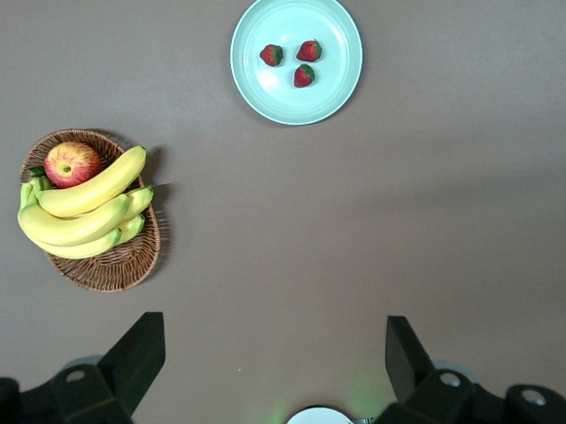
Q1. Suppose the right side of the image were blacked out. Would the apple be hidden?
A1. No

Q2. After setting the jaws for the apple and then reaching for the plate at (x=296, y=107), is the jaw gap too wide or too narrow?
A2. Too narrow

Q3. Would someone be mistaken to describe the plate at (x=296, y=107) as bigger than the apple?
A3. No

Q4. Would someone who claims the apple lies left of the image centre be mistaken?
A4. No

